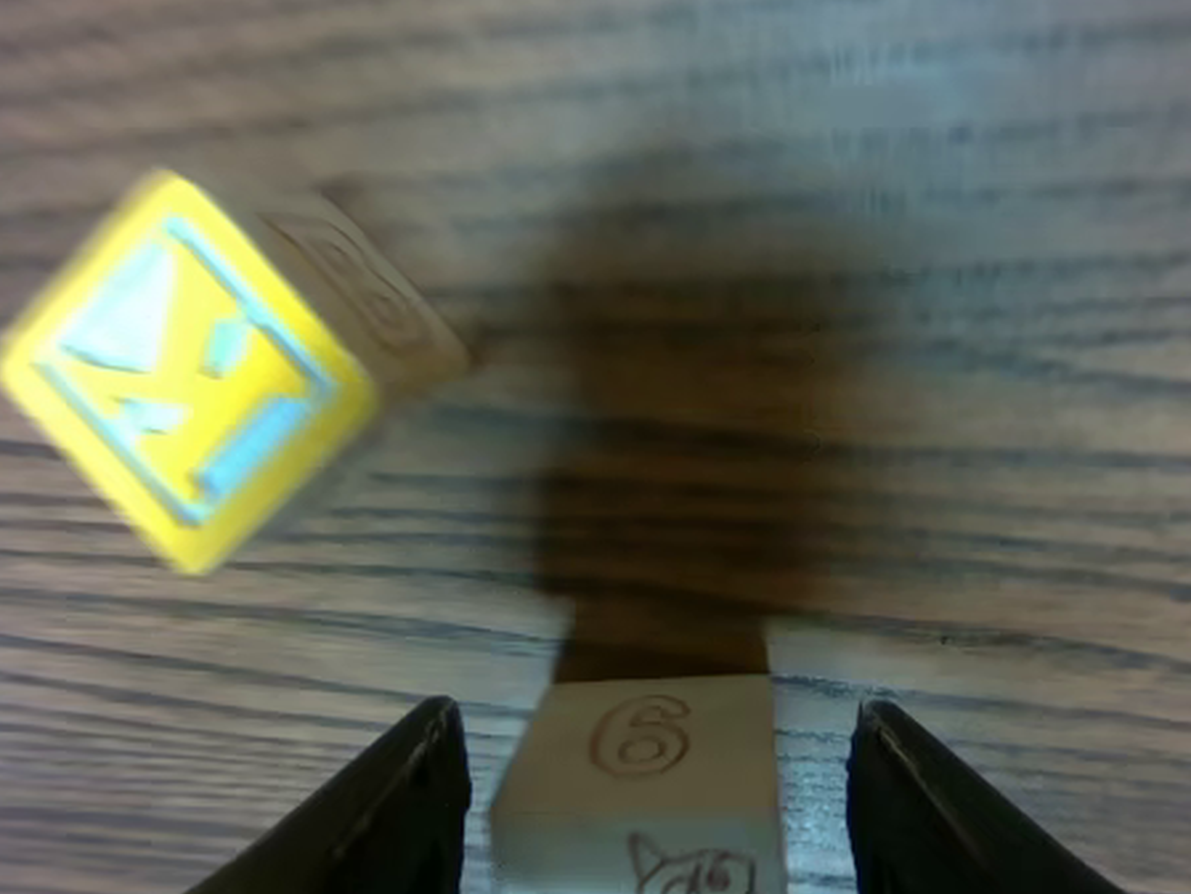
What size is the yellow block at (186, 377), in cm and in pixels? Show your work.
True span ≈ 3.1 cm
Edge pixels: (73, 258), (294, 491)
Span in pixels = √((294 - 73)² + (491 - 258)²) = 321 px
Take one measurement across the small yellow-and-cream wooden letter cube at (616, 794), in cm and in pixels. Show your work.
True span ≈ 2.8 cm
Edge pixels: (500, 794), (778, 794)
Span in pixels = 778 - 500 = 278 px
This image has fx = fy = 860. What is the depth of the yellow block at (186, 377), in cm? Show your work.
Distance from the camera = focal length · true span / span in pixels = 860 · 3.1 / 321 = 8.3 cm
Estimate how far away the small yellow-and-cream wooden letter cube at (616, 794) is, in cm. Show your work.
Distance from the camera = focal length · true span / span in pixels = 860 · 2.8 / 278 = 8.7 cm
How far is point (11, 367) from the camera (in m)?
0.085
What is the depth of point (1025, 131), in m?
0.100
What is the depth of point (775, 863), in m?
0.083
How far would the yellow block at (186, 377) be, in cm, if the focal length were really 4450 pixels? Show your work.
Distance from the camera = focal length · true span / span in pixels = 4450 · 3.1 / 321 = 43.0 cm
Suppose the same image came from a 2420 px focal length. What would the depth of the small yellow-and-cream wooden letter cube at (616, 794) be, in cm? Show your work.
Distance from the camera = focal length · true span / span in pixels = 2420 · 2.8 / 278 = 24.4 cm
